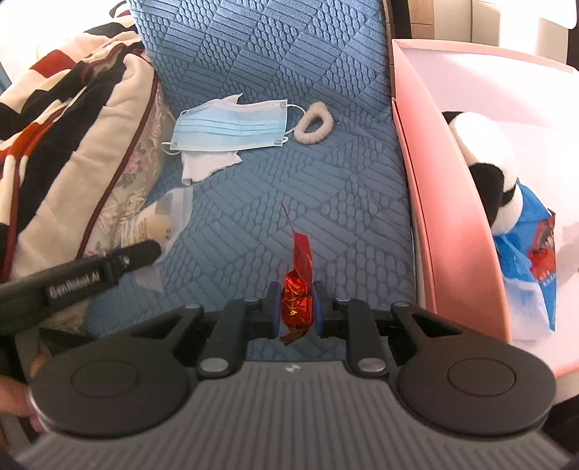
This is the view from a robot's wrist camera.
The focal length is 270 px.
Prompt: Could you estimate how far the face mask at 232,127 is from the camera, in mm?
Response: about 377 millimetres

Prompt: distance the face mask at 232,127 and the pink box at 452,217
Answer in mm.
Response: about 336 millimetres

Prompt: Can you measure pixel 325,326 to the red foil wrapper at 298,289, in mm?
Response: about 46 millimetres

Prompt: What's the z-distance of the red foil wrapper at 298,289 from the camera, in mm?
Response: about 136 millimetres

